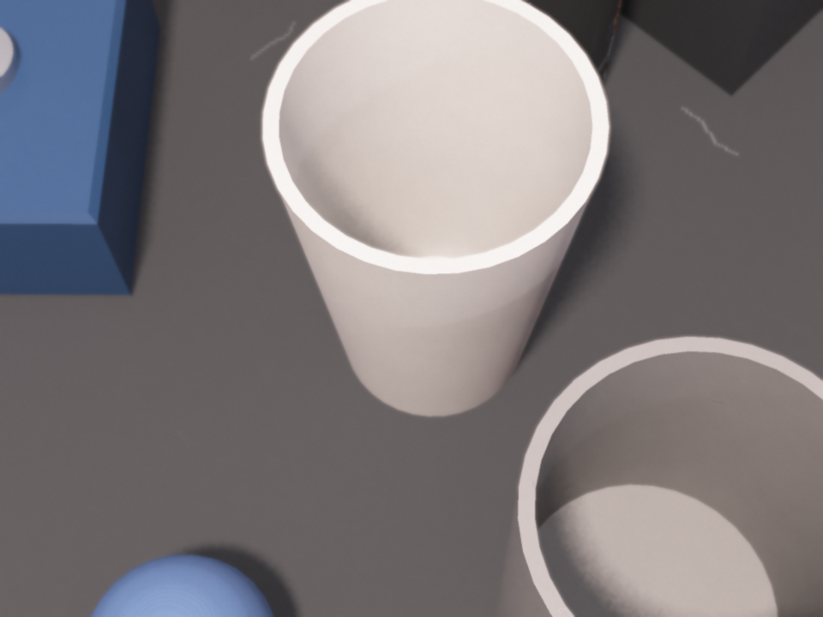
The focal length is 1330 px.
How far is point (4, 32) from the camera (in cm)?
33.1
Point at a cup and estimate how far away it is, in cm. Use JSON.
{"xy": [435, 180], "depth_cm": 32.3}
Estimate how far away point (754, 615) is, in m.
0.31
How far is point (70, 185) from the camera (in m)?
0.32
